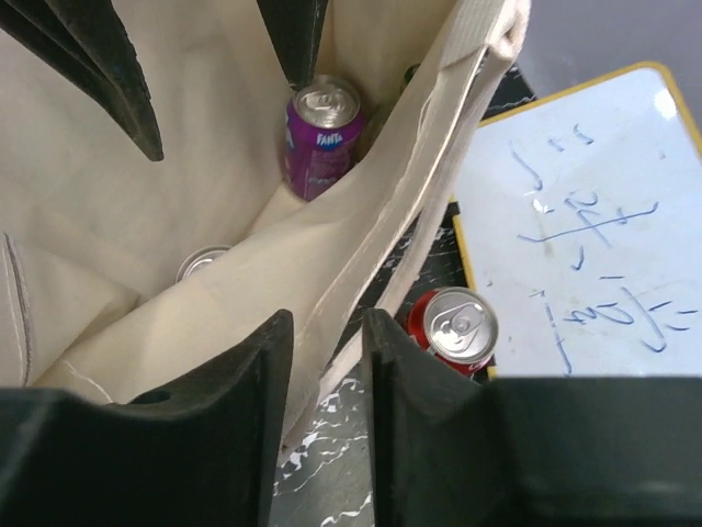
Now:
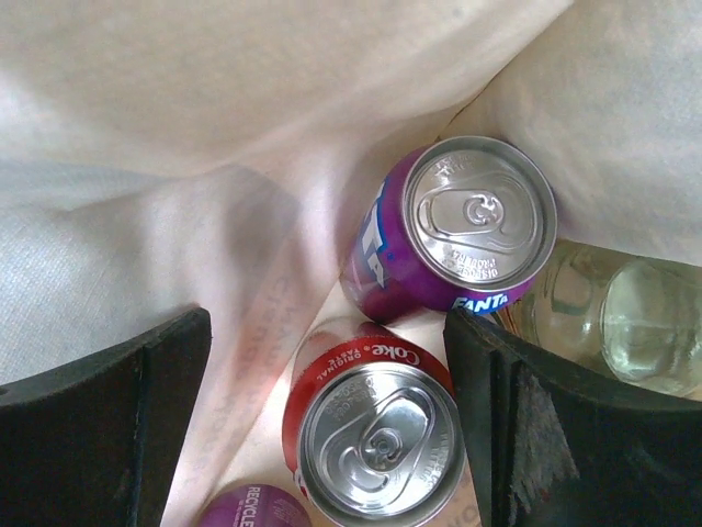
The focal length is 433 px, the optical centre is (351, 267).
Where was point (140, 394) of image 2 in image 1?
on the gripper
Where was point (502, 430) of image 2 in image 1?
on the gripper
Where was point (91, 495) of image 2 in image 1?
on the gripper
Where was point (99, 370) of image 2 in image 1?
on the gripper
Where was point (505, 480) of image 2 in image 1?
on the gripper
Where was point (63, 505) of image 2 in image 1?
on the gripper
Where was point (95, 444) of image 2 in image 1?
on the gripper
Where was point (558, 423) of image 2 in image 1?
on the gripper
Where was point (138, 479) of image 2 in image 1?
on the gripper
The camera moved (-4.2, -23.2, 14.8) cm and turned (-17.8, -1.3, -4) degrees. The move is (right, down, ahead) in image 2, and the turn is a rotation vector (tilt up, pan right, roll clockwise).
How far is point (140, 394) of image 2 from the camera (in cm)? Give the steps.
In image 1: it moves with the camera, so can't triangulate
Depth by eye ≈ 9.8 cm
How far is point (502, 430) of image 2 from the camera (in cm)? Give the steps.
In image 1: it moves with the camera, so can't triangulate
Depth by eye ≈ 10.0 cm
